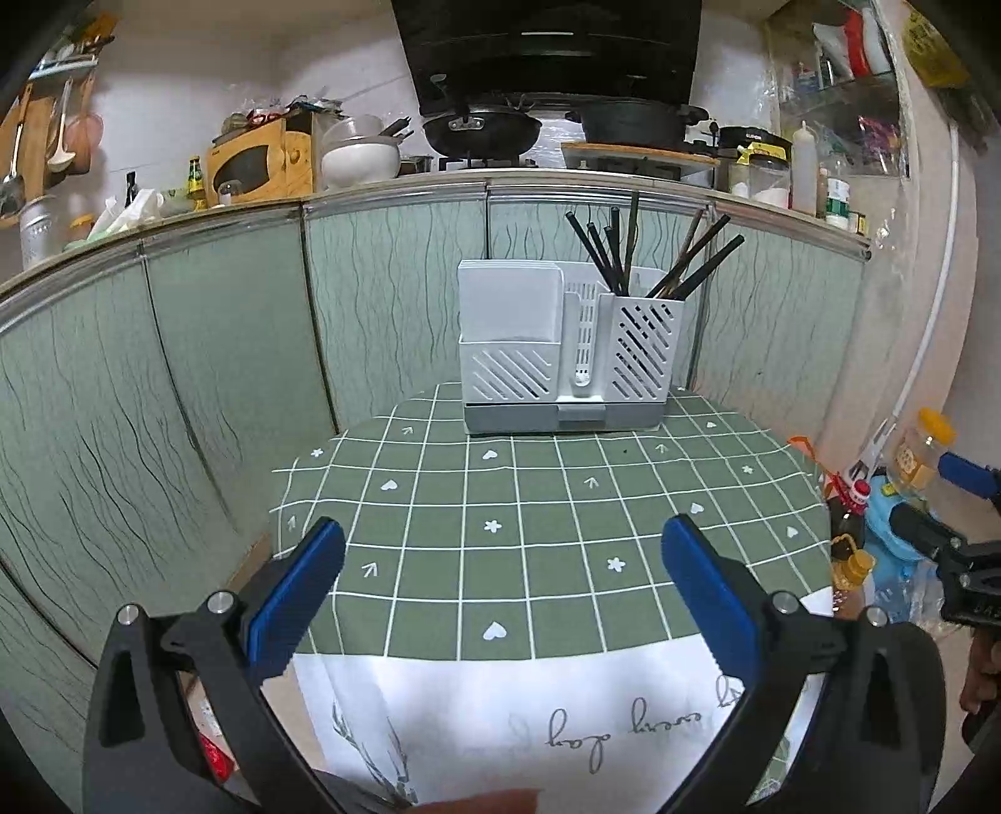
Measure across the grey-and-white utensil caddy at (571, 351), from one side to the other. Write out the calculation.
Real span: about 19.6 cm
Edge pixels: (570, 261), (573, 430)
Span in the image = sqrt((573 - 570)^2 + (430 - 261)^2) = 169 px
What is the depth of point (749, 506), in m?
0.322
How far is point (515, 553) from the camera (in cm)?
29.2
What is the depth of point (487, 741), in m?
0.161
